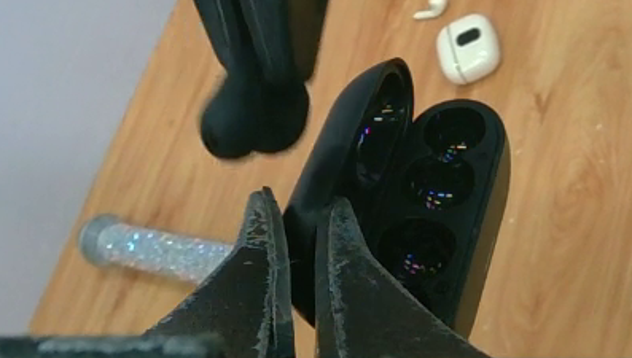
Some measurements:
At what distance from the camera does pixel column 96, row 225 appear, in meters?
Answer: 0.661 m
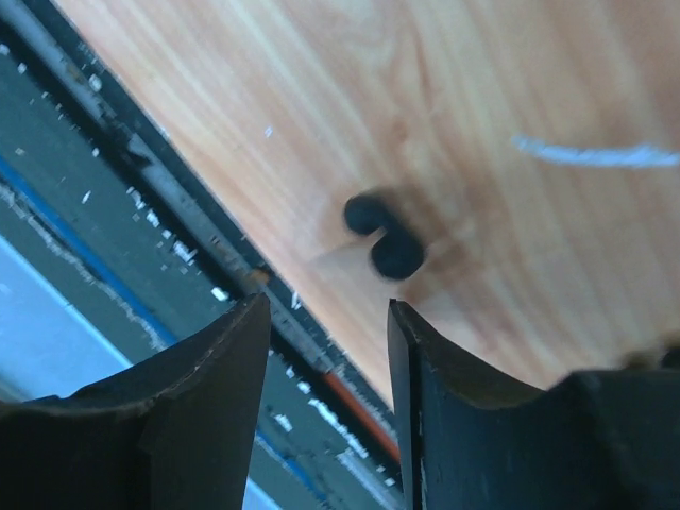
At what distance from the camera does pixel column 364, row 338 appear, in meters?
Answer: 0.172 m
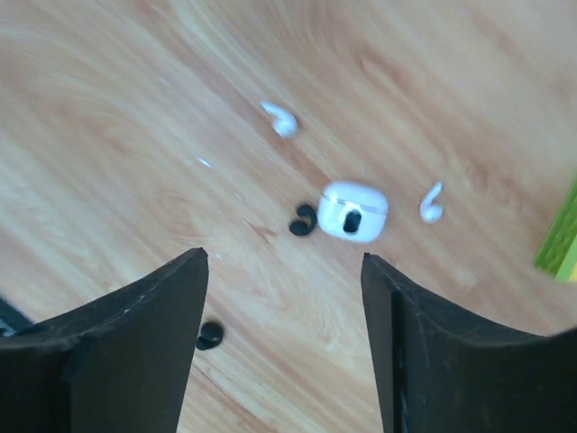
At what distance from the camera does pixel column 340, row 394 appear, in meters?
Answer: 0.353 m
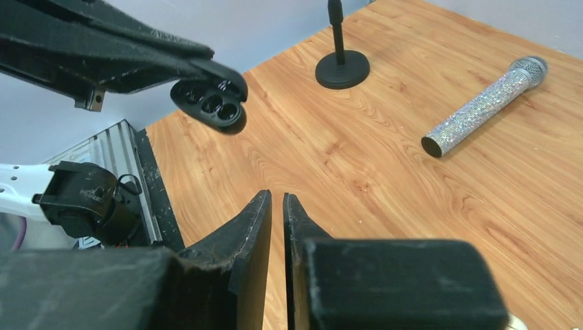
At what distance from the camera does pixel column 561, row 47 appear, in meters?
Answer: 0.502 m
